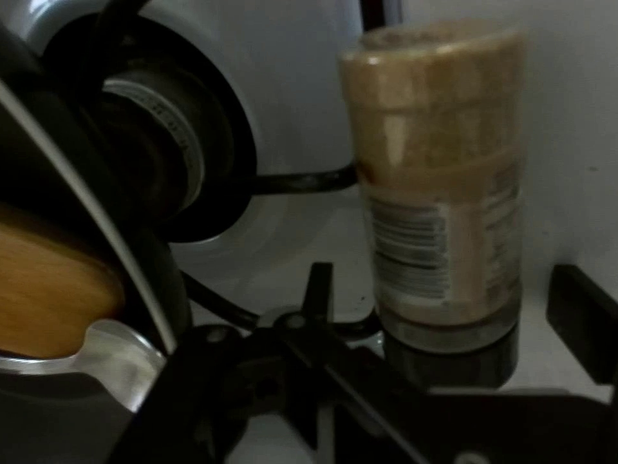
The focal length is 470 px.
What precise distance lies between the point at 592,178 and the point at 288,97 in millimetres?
105

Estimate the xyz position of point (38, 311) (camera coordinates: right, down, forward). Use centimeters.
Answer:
(-8.7, 2.6, 16.1)

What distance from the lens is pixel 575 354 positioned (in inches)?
5.38

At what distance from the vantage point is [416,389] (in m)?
0.087

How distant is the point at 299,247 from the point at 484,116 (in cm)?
11.2

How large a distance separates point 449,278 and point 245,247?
109 mm

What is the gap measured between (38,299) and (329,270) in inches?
3.64

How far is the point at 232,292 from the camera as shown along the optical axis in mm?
227

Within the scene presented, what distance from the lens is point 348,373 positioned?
92mm

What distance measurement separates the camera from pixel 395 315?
0.139 meters

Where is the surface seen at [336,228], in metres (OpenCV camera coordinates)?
(0.011, -0.001, 0.191)

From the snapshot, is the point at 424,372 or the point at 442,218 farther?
the point at 424,372

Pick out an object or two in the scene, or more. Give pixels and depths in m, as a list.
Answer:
- stove (296,84): 0.165 m

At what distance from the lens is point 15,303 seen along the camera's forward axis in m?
0.159

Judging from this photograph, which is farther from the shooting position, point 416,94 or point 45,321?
point 45,321

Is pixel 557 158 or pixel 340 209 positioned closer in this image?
pixel 557 158

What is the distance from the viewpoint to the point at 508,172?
114mm

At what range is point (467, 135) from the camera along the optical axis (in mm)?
105
